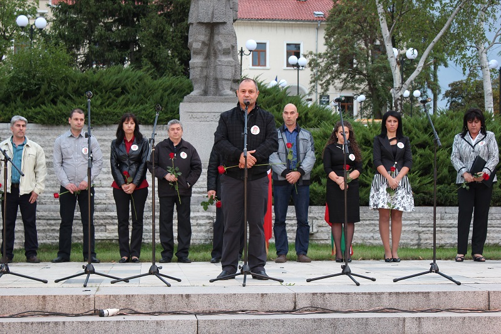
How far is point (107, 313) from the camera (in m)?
9.212
